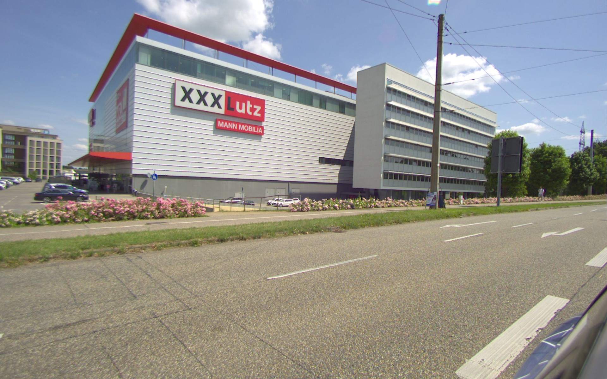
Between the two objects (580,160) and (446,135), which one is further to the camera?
(446,135)

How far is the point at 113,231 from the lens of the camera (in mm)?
8786

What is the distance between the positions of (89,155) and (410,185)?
61143 millimetres

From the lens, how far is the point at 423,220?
575 inches

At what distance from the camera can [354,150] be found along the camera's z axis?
2713 inches

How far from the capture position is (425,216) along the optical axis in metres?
15.0

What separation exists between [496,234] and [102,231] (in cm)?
1202

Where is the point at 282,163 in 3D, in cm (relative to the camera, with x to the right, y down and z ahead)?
(-365, -473, 6841)

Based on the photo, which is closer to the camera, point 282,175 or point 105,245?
point 105,245

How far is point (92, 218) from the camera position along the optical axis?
1102cm

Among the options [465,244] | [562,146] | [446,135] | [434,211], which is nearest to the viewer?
[465,244]

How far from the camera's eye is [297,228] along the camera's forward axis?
10146 millimetres

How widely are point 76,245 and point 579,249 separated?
11.6 m

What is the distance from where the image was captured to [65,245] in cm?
668

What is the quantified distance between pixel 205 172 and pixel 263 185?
1283 cm

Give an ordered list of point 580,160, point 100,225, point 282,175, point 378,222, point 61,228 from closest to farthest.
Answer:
1. point 61,228
2. point 100,225
3. point 378,222
4. point 580,160
5. point 282,175

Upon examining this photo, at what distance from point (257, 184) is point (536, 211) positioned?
49981 millimetres

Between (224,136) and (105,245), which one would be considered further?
(224,136)

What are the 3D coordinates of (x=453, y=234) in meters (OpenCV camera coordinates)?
(5.11, 1.55, 10.37)

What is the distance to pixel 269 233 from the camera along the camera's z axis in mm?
9317

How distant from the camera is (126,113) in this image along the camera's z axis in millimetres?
54158

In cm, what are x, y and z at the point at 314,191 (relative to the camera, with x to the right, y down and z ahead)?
(363, 135, 7477)

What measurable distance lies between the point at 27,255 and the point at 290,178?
210ft
